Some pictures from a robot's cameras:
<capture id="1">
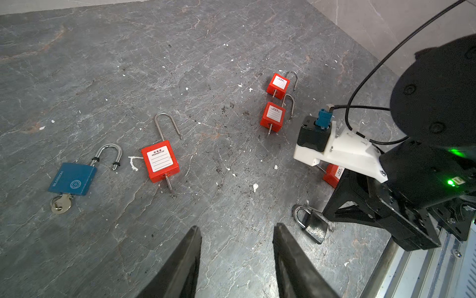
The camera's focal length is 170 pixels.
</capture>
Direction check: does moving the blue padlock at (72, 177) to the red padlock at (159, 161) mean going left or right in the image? right
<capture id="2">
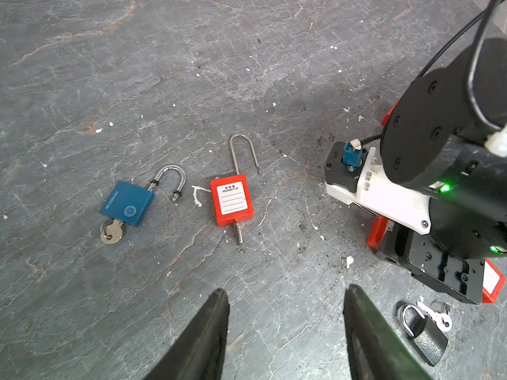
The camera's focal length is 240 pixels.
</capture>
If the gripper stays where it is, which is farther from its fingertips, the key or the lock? key
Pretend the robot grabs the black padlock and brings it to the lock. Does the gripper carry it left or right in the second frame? left
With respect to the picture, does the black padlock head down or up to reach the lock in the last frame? up
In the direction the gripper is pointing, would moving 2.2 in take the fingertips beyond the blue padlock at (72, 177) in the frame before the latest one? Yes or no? no
